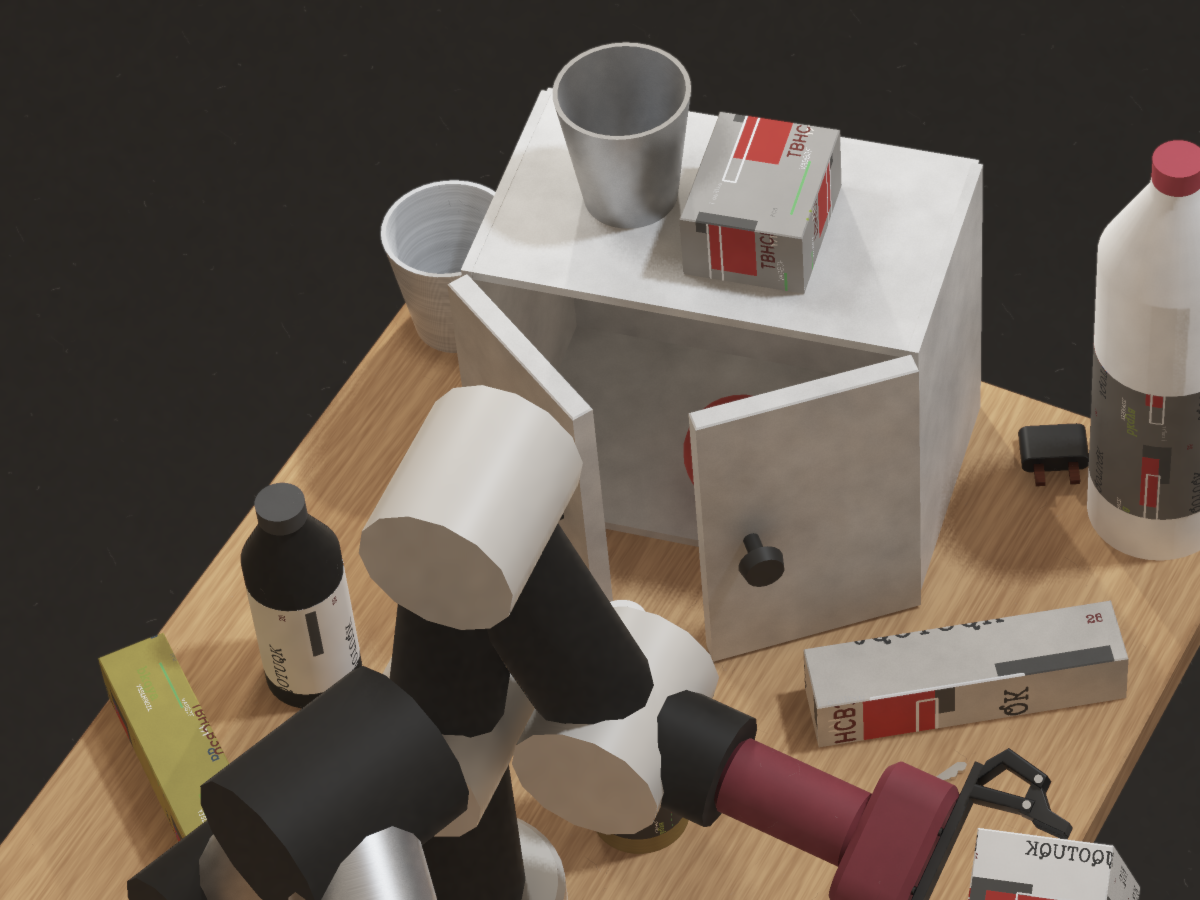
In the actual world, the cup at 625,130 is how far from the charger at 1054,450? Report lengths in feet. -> 1.2 ft
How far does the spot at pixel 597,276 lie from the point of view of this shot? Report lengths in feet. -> 7.6 ft
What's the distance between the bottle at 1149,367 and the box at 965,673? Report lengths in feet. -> 0.7 ft
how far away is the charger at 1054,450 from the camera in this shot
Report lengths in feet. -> 8.1 ft
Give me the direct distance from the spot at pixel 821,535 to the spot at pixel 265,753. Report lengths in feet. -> 1.7 ft
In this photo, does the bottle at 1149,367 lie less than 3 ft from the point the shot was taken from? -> No
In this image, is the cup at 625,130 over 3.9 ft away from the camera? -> Yes
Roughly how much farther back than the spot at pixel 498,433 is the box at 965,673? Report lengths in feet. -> 1.2 ft
